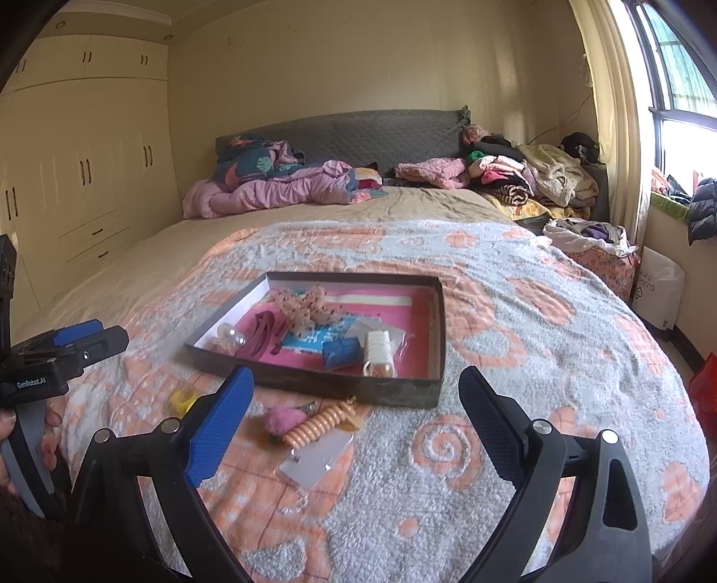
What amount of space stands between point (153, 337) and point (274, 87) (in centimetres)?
244.7

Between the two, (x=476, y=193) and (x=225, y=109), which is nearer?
(x=476, y=193)

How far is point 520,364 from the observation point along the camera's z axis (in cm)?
26.6

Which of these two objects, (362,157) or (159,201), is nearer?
(362,157)

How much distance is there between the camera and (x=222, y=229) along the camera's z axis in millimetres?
1092

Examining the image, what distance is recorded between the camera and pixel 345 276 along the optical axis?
44.7 cm

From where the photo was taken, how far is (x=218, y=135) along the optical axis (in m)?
2.094

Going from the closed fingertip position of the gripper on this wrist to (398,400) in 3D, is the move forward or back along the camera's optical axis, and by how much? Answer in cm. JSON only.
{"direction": "forward", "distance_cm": 11.1}

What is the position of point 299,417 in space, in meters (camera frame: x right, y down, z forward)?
(-0.049, 0.106, 0.218)

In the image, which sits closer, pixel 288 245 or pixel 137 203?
pixel 288 245

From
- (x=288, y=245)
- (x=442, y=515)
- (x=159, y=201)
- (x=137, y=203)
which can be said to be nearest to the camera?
(x=442, y=515)

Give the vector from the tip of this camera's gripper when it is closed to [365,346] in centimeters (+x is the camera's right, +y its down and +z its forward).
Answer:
(0.9, 1.6, 14.6)

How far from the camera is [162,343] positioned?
1.150 ft

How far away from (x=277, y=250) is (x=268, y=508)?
24.56 inches

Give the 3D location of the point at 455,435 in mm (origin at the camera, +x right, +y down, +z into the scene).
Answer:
(87, 124, 208)

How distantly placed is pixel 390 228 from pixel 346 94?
72.23 inches

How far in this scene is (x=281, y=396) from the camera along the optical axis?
264 mm

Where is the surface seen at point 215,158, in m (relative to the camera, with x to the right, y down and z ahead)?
(-1.387, -1.343, 2.211)

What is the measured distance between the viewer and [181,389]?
0.266m

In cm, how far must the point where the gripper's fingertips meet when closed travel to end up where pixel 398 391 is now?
12.2

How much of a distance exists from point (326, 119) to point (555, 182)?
1736 mm

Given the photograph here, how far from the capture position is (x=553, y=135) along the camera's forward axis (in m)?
1.548

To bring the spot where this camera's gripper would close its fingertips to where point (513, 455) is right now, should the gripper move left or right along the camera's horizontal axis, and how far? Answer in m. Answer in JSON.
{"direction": "right", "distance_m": 0.044}

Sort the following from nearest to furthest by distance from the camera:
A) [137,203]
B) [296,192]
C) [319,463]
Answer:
1. [319,463]
2. [296,192]
3. [137,203]

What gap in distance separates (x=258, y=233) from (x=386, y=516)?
838mm

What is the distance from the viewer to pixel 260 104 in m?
1.935

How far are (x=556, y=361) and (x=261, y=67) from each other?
283.7cm
